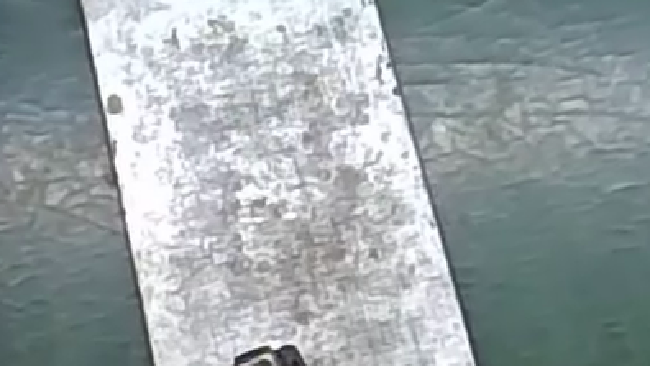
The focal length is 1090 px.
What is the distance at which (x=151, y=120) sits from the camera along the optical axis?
0.290 meters

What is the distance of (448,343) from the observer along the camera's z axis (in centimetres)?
27.6

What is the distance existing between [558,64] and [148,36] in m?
0.113

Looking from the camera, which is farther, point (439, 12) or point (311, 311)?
point (439, 12)

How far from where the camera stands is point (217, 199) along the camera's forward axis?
0.285 meters

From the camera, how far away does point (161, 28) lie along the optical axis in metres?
0.297

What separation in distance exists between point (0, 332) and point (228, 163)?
7.4cm

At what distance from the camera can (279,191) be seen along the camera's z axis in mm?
285

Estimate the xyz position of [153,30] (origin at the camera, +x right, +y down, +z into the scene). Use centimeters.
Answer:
(-4.7, -4.2, 29.7)

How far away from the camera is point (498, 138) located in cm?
29.6

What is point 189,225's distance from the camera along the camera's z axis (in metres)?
0.283

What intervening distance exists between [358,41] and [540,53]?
0.168ft

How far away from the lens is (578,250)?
0.945 feet

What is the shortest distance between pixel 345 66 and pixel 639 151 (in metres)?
0.083

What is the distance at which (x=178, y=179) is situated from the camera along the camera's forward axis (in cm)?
28.6

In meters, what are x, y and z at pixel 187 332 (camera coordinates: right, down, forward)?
(-0.035, 0.038, 0.276)

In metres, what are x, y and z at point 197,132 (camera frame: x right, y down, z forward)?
(-0.034, -0.014, 0.289)

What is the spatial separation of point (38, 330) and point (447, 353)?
0.106 m
